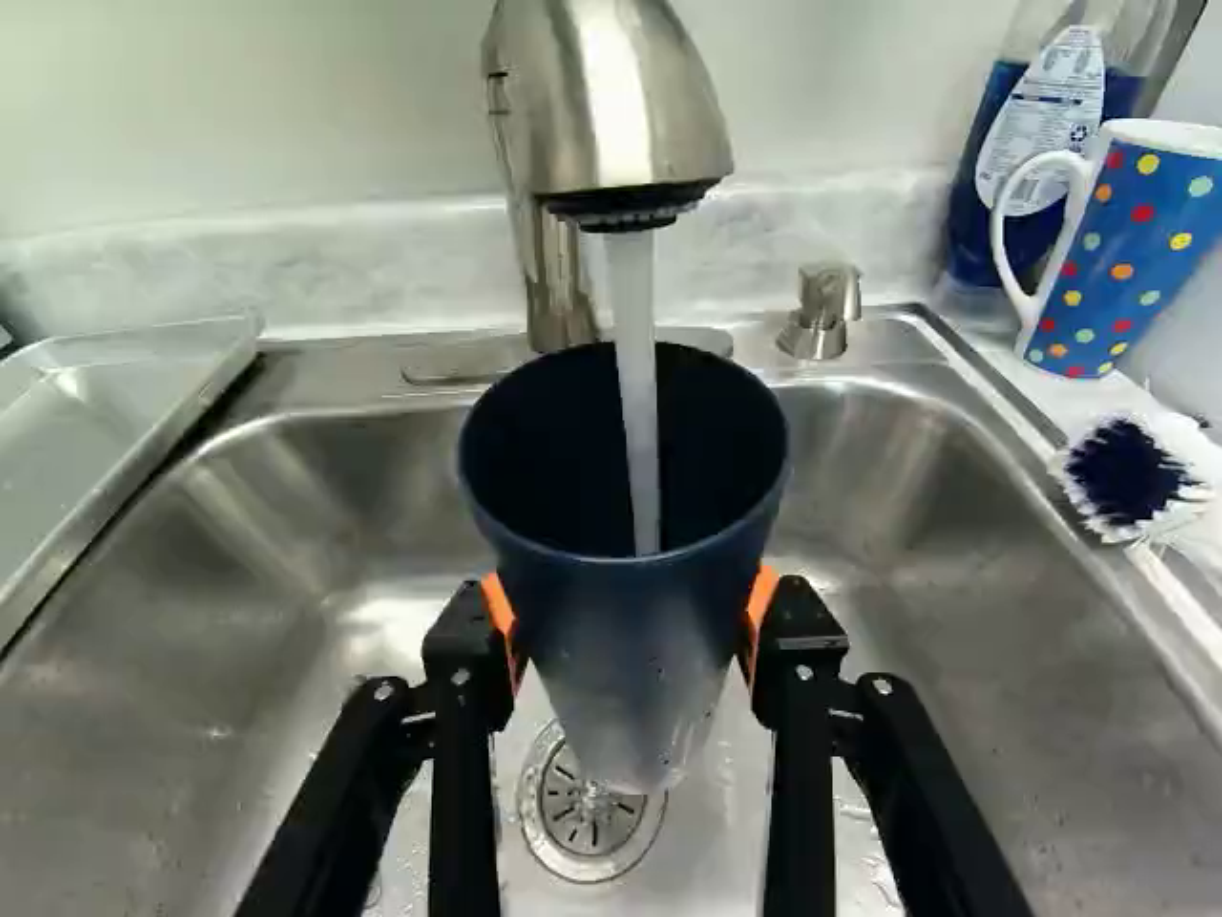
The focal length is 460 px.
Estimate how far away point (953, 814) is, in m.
0.089
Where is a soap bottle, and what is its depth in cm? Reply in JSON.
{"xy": [1039, 142], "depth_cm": 29.0}
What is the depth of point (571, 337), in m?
0.325
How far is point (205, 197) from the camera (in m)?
0.361
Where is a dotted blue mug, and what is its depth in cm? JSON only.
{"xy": [1125, 247], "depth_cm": 25.8}
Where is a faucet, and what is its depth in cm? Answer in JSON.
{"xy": [615, 96], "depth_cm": 9.5}
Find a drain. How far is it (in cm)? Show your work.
Location: (590, 812)
Opposite edges: (519, 776), (644, 857)
Apparent size = √((644 - 519)² + (857 - 776)²) = 149 px
Real size ≈ 10.8 cm
Distance = focal length · real size / apparent size = 460 · 10.8 / 149 = 33.3 cm
